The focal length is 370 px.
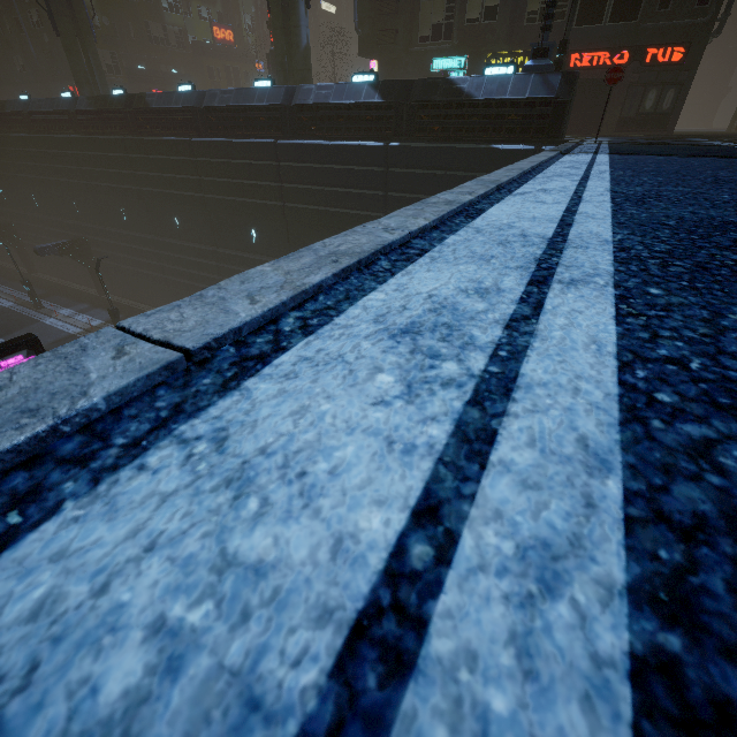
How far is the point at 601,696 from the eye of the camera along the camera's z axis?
1.11ft

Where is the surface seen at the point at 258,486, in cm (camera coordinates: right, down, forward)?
(-16, 17, 53)

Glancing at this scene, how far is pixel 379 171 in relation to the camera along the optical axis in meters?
16.1

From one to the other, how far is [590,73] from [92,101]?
1165 inches

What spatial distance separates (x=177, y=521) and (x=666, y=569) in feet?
2.00

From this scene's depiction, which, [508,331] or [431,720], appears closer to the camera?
[431,720]

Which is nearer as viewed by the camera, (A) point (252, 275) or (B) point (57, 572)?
(B) point (57, 572)

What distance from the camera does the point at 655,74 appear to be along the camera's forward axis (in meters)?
18.7

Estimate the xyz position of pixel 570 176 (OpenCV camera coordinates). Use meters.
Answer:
(2.07, -1.96, 3.77)

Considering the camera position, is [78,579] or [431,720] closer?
[431,720]

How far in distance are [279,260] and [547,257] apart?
3.43 ft

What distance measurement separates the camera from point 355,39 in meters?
65.5

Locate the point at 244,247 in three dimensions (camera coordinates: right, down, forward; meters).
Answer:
(-7.53, -7.39, 22.42)

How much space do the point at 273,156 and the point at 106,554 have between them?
21241mm

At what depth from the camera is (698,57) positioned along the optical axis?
17609 mm

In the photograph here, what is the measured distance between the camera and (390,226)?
1812 millimetres

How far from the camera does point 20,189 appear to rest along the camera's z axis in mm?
31656

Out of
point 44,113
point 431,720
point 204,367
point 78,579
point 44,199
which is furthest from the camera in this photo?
point 44,199

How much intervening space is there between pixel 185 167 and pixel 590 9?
72.7ft

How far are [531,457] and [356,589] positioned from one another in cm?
33

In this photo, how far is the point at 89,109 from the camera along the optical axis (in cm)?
2355

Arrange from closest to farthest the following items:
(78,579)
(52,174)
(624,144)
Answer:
(78,579) → (624,144) → (52,174)

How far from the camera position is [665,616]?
0.39m
